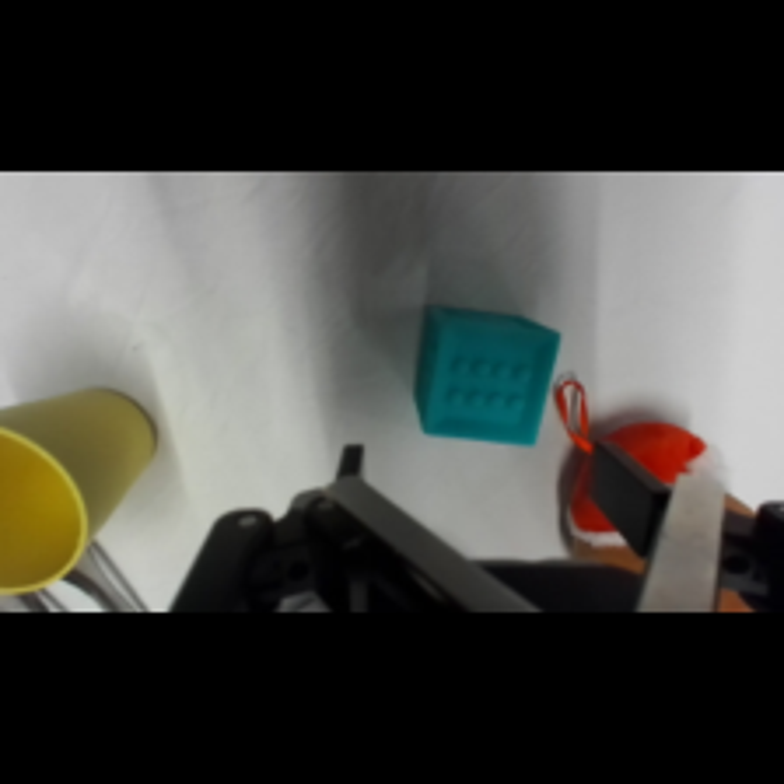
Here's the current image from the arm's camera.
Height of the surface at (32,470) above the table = 2.0 centimetres.
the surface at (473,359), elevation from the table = 4.8 centimetres.
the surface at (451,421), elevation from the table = 4.8 centimetres.
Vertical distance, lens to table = 23.6 centimetres.
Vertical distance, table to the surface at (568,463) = 0.0 centimetres.
